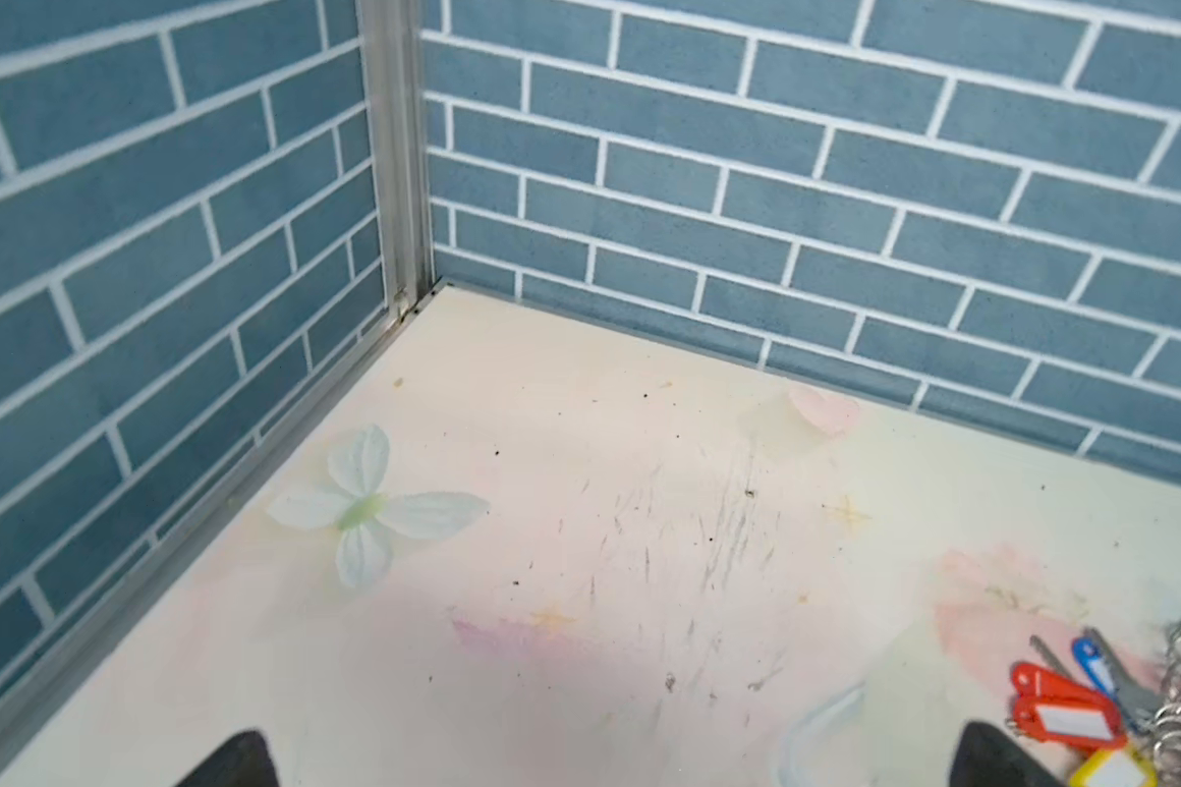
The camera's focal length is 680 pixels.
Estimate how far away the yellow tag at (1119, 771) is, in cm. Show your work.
Real span ≈ 3.7 cm
Opposite edges: (1077, 769), (1153, 773)
Apparent span = √((1153 - 1077)² + (773 - 769)²) = 76 px
Depth = focal length × real span / apparent span = 680 × 3.7 / 76 = 33.1 cm
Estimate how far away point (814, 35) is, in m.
0.427
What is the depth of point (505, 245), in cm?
57.9
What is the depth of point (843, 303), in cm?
52.1
